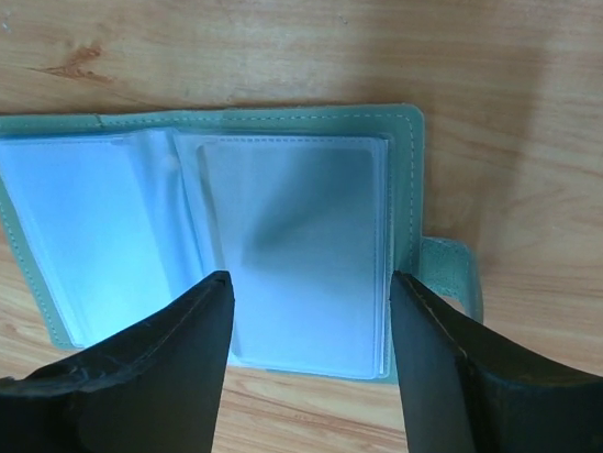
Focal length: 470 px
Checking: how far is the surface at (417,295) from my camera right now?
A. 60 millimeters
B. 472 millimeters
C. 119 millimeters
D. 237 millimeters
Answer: C
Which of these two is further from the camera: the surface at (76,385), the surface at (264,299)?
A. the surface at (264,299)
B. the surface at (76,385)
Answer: A
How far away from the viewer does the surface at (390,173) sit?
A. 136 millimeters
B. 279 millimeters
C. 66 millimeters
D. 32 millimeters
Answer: A
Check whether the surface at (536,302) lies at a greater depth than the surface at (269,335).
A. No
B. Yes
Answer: A
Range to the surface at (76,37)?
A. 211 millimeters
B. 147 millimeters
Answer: B
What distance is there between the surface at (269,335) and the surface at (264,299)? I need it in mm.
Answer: 16 millimeters
